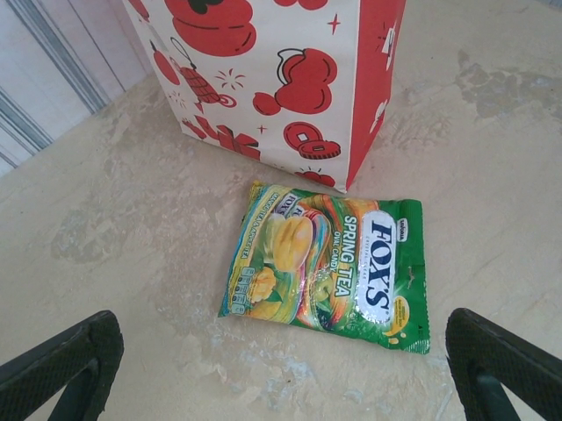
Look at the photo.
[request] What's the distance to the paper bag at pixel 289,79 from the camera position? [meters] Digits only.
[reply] 0.243
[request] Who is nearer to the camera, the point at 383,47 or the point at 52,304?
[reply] point at 383,47
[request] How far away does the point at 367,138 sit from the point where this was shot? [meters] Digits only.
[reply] 0.317
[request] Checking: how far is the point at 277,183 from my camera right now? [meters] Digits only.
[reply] 0.359
